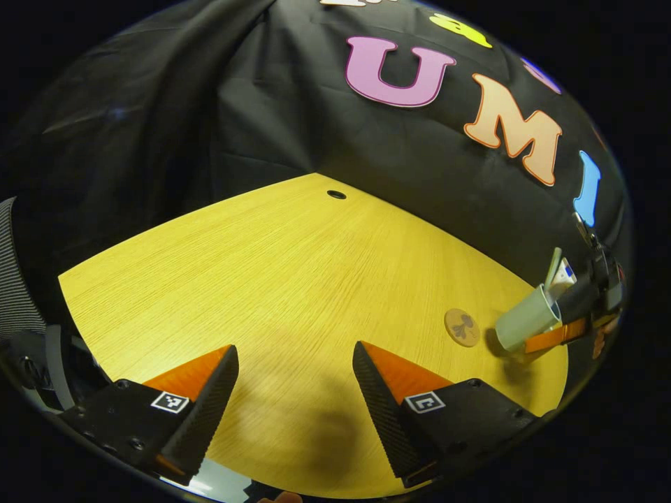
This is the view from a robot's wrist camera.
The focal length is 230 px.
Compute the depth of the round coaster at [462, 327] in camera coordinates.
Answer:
30.5 cm
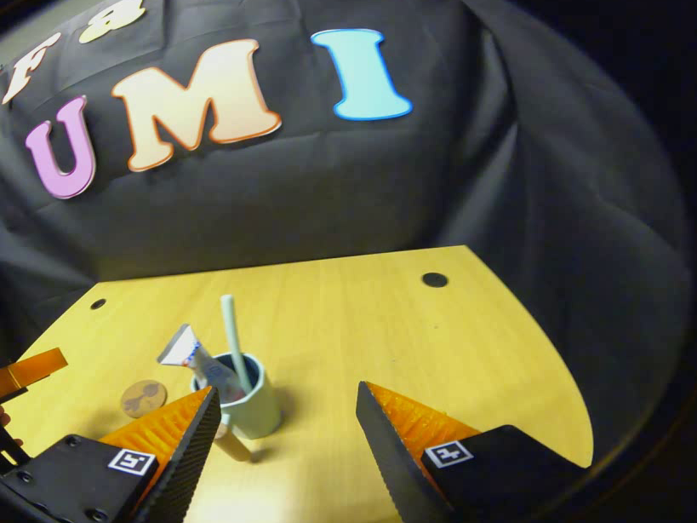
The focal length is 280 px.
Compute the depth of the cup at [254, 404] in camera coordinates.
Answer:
20.6 cm
